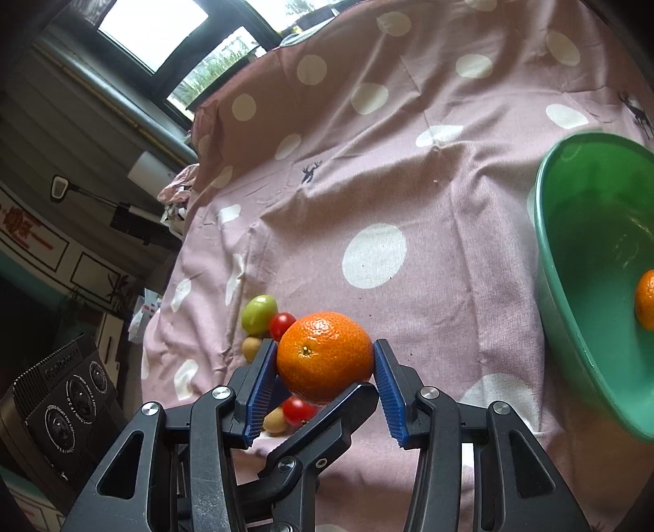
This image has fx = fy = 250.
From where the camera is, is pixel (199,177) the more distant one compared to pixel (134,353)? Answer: no
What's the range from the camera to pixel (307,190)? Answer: 296 millimeters
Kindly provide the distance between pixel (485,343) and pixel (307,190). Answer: 254 millimeters
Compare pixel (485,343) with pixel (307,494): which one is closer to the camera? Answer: pixel (307,494)
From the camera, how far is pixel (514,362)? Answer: 110 millimeters
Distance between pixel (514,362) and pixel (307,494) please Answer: 128 millimeters
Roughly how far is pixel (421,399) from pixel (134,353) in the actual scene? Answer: 2159 millimeters
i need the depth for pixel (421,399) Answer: 74 millimeters
